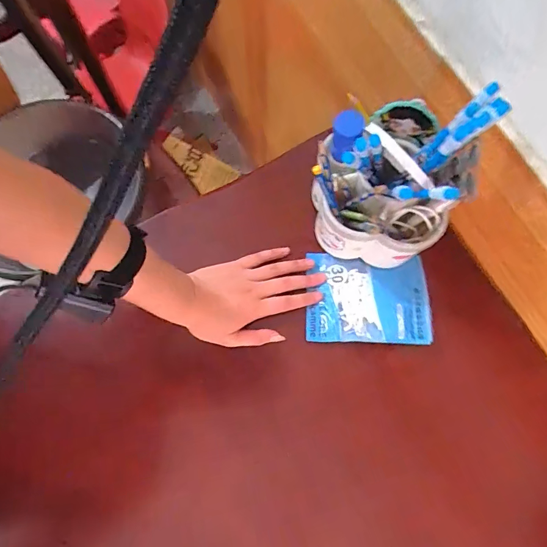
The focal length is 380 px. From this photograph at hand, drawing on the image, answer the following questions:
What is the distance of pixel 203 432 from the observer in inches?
19.02

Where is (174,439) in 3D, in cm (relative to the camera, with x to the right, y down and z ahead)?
(-12.4, 21.0, 47.9)

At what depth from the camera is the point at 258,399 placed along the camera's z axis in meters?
0.477

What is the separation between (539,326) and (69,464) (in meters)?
0.582

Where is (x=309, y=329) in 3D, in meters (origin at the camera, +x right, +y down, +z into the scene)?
(0.043, 0.067, 0.449)

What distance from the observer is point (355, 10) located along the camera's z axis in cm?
46.0

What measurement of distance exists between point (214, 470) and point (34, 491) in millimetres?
209

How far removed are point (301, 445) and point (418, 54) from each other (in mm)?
469

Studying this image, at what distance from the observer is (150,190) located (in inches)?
36.68

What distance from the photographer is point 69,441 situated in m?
0.449

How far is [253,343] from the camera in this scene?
44.5 cm

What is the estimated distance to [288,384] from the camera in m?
0.470

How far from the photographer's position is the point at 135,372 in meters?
0.448

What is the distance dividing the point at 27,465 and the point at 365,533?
16.17 inches

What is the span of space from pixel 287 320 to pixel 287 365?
55 millimetres

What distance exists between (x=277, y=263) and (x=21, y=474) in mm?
383

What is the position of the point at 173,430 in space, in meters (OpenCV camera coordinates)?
(-0.125, 0.196, 0.477)

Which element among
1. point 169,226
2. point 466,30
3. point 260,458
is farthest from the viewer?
point 169,226

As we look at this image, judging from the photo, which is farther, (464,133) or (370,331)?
(370,331)

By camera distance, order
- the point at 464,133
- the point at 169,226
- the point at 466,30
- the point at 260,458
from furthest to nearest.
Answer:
the point at 169,226
the point at 260,458
the point at 466,30
the point at 464,133

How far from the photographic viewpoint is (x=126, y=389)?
1.484 ft

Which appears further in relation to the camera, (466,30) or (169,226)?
(169,226)

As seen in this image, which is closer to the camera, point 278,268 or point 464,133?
point 464,133
